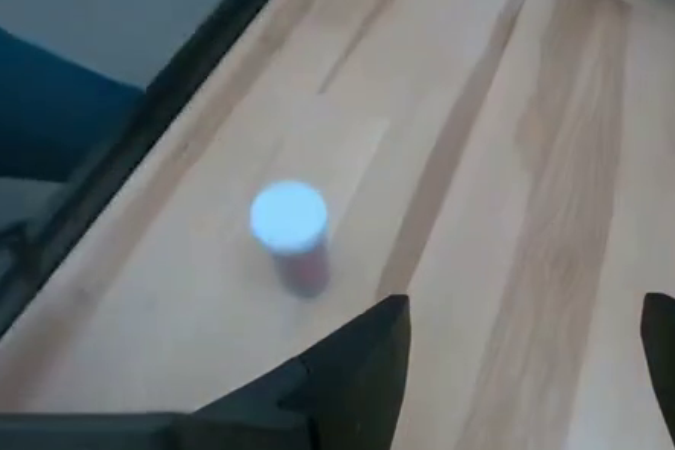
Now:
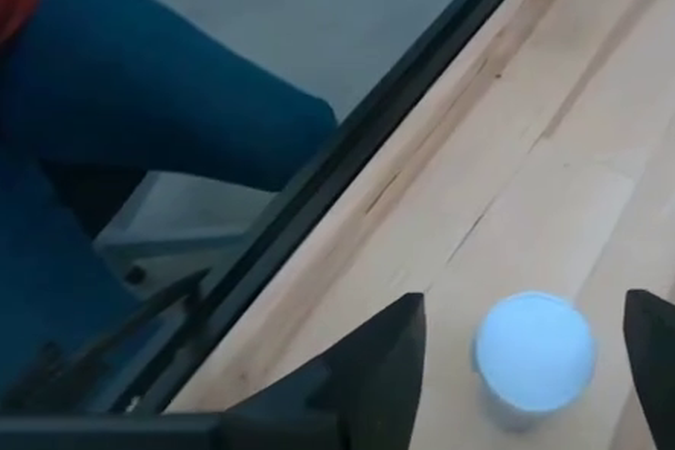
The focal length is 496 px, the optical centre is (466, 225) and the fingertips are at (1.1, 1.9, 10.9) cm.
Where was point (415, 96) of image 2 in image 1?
[211, 64]
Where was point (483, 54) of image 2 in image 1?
[267, 28]
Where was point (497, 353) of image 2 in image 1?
[267, 223]
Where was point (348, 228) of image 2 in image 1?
[161, 172]
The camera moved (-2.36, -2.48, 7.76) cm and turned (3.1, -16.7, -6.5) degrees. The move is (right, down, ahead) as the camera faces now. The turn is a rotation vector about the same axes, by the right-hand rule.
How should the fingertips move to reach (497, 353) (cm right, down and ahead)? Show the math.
Same point in image 1: (267, 223)
Lens distortion: small
Corrected for the turn = (267, 223) rotated by (-3.1, 16.7, 6.5) degrees = (421, 236)
Parallax in y = 236 - 353 = -117 px
Pixels from centre = 236 - 225 = 11 px
Depth = (focal length × move down - pixels from centre × move ahead) / parallax = (496 × (-2.48) - 11 × 7.76) / (-117) = (-1230.08 - 85.36) / (-117) = -1315.44 / (-117) = 11.2 cm
Right of the camera = (x - centre x) × depth / focal length = (497 - 466) × 11.2 / 496 = 0.7 cm
Down from the camera = (y - centre y) × depth / focal length = (353 - 225) × 11.2 / 496 = 2.9 cm
From the fingertips = (right, down, depth) - fingertips = (0.7, 2.9, 11.2) - (1.1, 1.9, 10.9) = (-0.4, 1.0, 0.3) cm
Between the fingers? maybe
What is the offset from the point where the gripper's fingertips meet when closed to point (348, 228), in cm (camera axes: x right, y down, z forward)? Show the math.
Same point in image 1: (161, 172)
Lens distortion: small
Corrected for the turn = (161, 172) rotated by (-3.1, 16.7, 6.5) degrees = (340, 181)
Parallax in y = 181 - 228 = -47 px
Pixels from centre = 181 - 225 = -44 px
Depth = (focal length × move down - pixels from centre × move ahead) / parallax = (496 × (-2.48) - (-44) × 7.76) / (-47) = (-1230.08 - (-341.44)) / (-47) = -888.64 / (-47) = 18.9 cm
Right of the camera = (x - centre x) × depth / focal length = (348 - 466) × 18.9 / 496 = -4.5 cm
Down from the camera = (y - centre y) × depth / focal length = (228 - 225) × 18.9 / 496 = 0.1 cm
From the fingertips = (right, down, depth) - fingertips = (-4.5, 0.1, 18.9) - (1.1, 1.9, 10.9) = (-5.6, -1.8, 8.0) cm
Between the fingers? no
